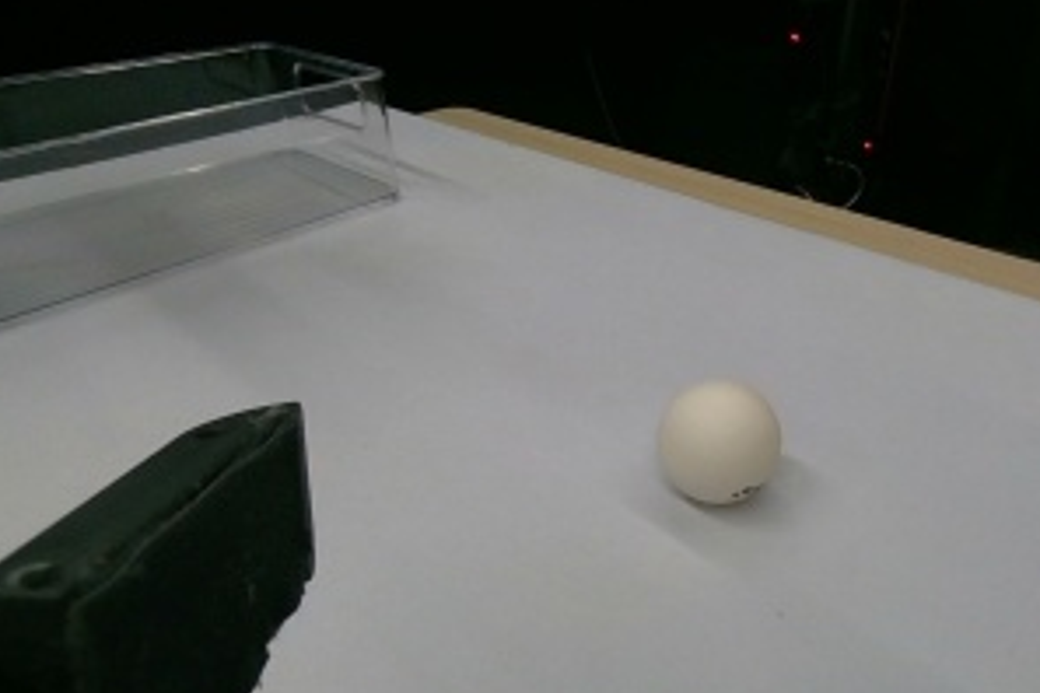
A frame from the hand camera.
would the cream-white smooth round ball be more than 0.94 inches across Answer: Yes
